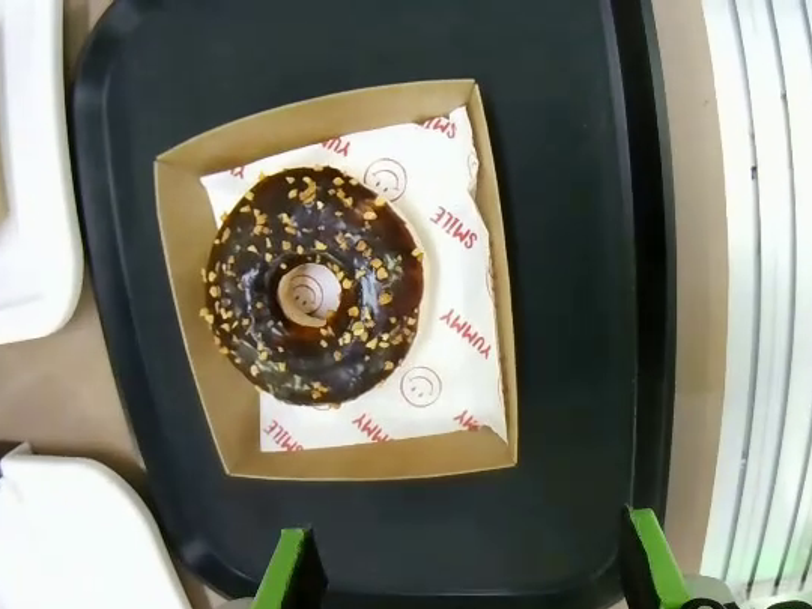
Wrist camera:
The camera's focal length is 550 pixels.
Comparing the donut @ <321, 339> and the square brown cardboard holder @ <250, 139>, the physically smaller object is the donut.
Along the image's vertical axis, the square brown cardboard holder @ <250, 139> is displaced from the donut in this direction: up.
